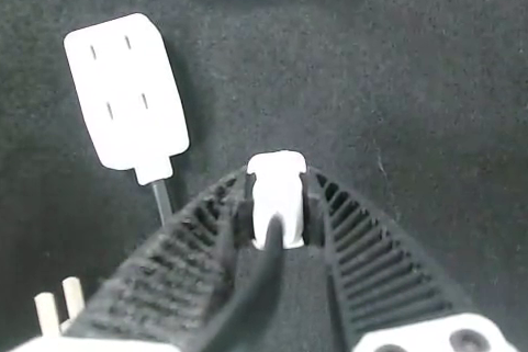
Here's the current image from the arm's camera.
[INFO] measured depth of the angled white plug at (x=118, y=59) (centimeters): 16.7
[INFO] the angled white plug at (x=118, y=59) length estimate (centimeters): 5.6
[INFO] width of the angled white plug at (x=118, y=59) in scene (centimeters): 3.1
